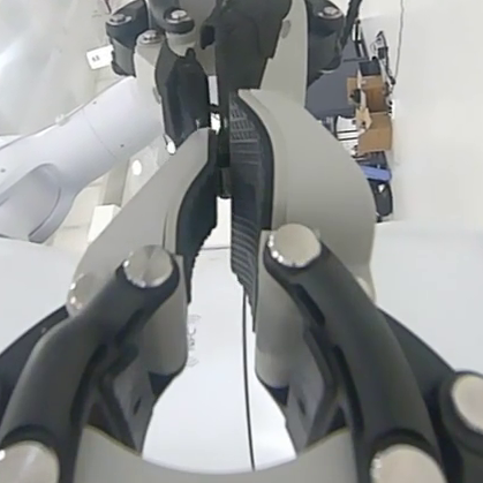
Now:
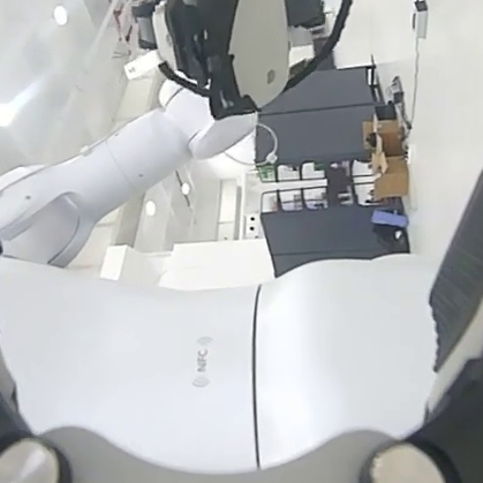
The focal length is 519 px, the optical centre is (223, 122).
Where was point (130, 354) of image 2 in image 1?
hidden
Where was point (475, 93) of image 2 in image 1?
[460, 48]
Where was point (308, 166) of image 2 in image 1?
hidden
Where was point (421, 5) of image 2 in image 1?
out of view
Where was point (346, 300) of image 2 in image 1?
hidden
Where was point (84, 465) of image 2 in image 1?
on the gripper
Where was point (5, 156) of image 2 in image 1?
out of view
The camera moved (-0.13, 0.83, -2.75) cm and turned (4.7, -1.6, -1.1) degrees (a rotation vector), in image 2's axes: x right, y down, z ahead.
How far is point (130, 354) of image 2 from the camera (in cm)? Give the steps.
In image 1: hidden, so can't triangulate
Depth: about 41.2 cm
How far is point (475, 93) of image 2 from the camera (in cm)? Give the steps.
In image 1: (460, 48)
Lens distortion: small
Corrected for the turn = (460, 48) rotated by (-4.7, 1.6, 1.1) degrees = (477, 95)
Parallax in x = 477 - 475 = 2 px, too small to triangulate
Depth: about 273.9 cm
